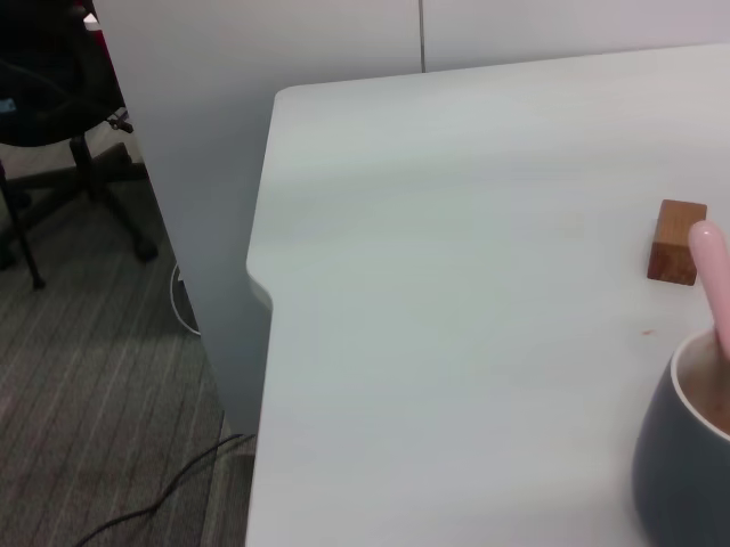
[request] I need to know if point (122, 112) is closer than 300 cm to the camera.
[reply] yep
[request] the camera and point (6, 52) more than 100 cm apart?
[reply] yep
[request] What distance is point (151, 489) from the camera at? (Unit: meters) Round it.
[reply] Point (151, 489) sits about 1.28 m away.
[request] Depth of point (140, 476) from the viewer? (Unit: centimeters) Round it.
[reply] 131 cm from the camera.
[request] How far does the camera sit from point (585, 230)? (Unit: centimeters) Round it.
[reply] I'd estimate 52 cm.
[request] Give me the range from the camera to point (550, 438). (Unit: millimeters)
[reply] 361 mm from the camera.
